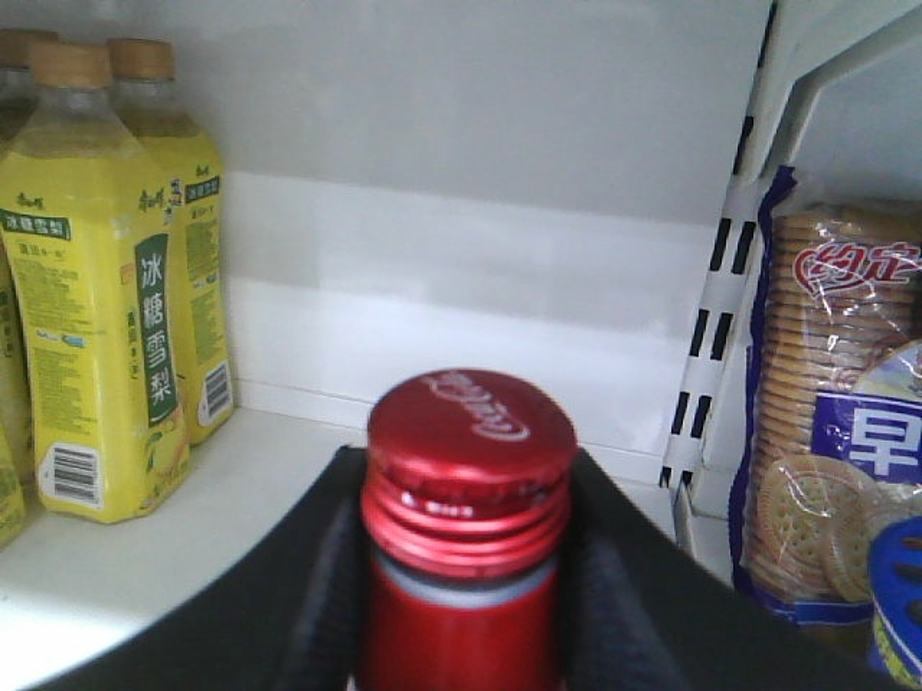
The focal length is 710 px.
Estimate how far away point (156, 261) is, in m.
0.329
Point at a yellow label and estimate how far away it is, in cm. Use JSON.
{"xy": [84, 222], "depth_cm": 29.1}
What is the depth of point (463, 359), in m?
0.415
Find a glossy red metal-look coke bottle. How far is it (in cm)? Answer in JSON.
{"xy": [466, 495], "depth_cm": 8.8}
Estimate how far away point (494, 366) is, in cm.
41.2
